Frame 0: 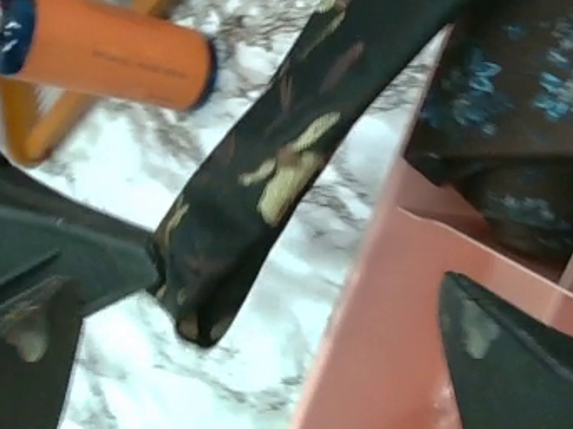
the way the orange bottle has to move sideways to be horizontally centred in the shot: right.
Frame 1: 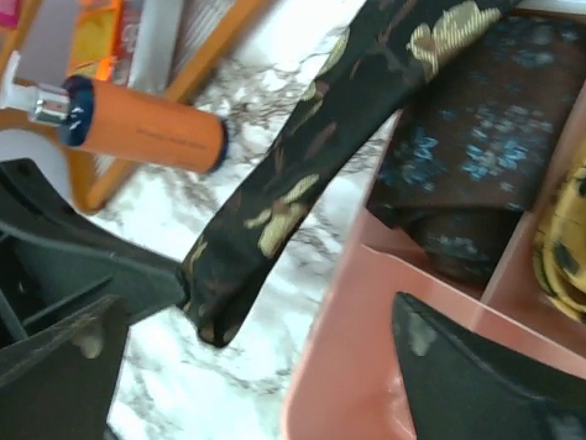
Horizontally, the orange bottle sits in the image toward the left.
